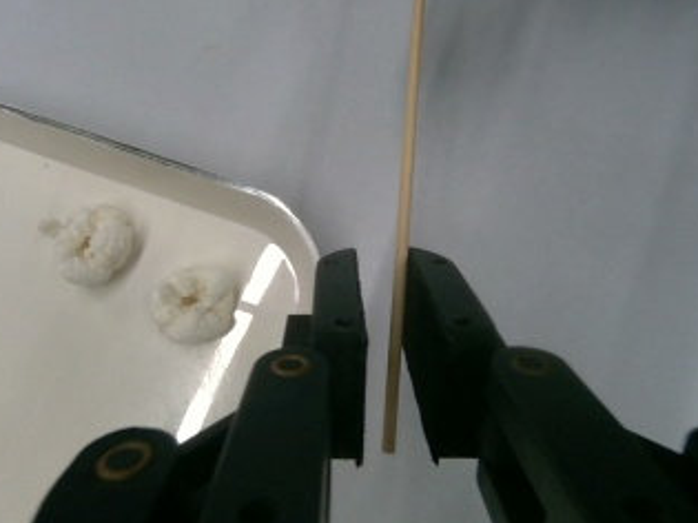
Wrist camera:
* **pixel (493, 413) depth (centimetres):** 6.8
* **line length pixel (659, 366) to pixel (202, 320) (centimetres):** 13.0
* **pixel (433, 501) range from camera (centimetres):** 13.6
